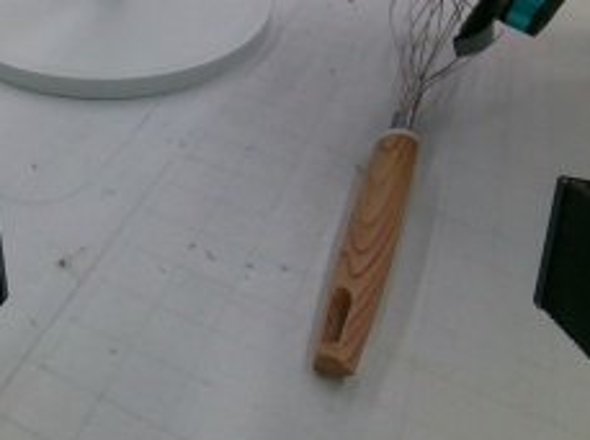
Query: If the image is revealed gradually from the bottom up, which of the whisk at (x=431, y=6) or the handle at (x=367, y=250) appears first?
Result: the handle
Query: If the photo is trimmed a little at a time from the bottom, which of the whisk at (x=431, y=6) or the handle at (x=367, y=250) gets cut off first?
Result: the handle
Query: Of the whisk at (x=431, y=6) and the handle at (x=367, y=250), is the handle at (x=367, y=250) the one that isn't nearer the camera?
Result: no
Query: Would it be correct to say the whisk at (x=431, y=6) sits farther from the lens than the handle at (x=367, y=250)?
Result: yes
